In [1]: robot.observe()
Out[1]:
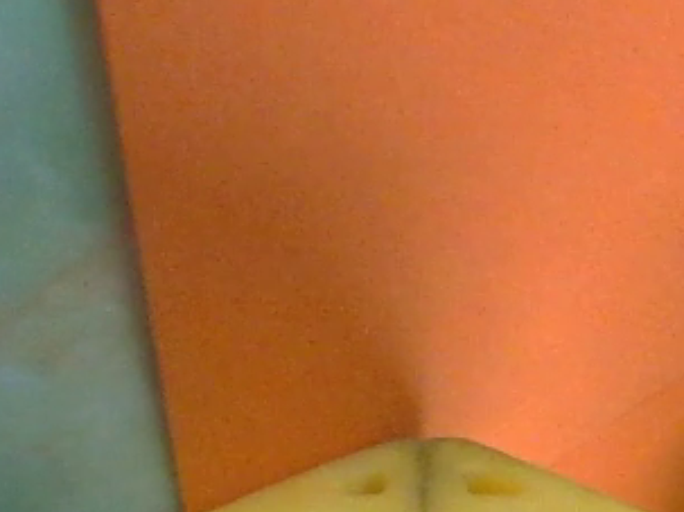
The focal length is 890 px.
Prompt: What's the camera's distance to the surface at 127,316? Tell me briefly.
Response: About 0.068 m from the camera.

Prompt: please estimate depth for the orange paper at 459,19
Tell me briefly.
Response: Maybe 0.077 m.

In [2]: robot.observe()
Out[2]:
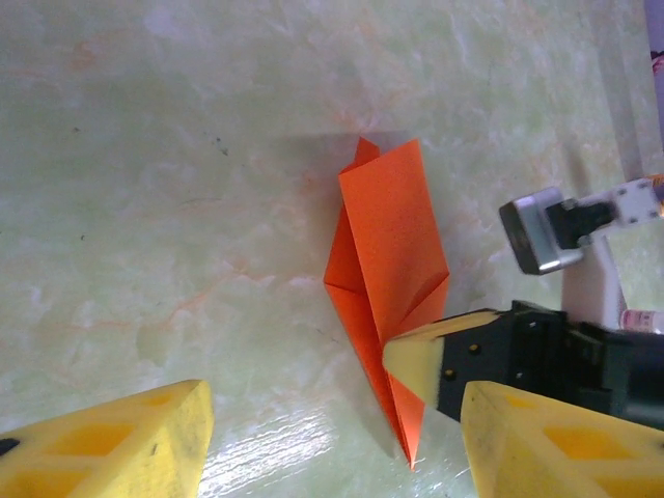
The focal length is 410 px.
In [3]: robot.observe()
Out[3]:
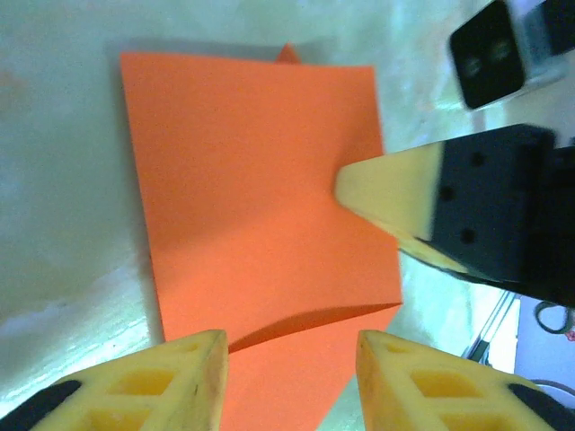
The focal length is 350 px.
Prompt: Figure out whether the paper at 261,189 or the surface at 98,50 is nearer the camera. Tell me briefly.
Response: The surface at 98,50.

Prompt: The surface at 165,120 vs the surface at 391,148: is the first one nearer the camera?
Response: yes

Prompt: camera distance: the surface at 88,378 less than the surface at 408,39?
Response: yes

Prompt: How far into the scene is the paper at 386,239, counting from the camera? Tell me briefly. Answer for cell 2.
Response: Roughly 0.245 m from the viewpoint.

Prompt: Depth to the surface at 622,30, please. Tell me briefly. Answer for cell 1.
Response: Close to 0.094 m.

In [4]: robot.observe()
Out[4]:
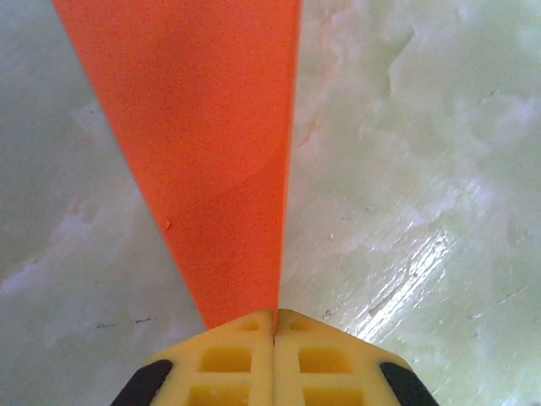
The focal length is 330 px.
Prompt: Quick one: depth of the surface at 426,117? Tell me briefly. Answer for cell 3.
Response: 0.242 m or so.

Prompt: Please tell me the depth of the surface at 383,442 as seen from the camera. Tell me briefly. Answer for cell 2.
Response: 0.258 m.

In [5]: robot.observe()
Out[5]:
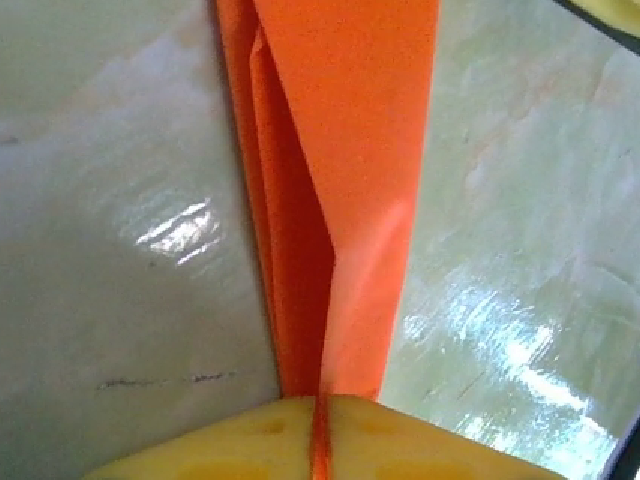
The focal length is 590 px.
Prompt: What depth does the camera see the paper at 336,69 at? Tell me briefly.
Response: I'd say 0.075 m.

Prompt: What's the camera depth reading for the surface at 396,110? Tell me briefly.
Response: Close to 0.085 m.

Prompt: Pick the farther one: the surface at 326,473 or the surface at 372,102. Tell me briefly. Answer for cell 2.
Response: The surface at 372,102 is further away.

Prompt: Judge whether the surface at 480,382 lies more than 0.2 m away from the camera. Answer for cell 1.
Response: no

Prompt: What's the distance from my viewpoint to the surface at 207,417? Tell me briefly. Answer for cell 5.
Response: Looks like 0.081 m.

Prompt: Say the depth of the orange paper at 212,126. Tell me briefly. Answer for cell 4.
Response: Estimated at 0.114 m.

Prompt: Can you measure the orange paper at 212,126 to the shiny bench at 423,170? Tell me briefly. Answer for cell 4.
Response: My estimate is 0.079 m.

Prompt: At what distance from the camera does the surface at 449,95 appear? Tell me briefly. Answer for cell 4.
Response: Looks like 0.126 m.

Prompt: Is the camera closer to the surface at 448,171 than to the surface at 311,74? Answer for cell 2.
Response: no

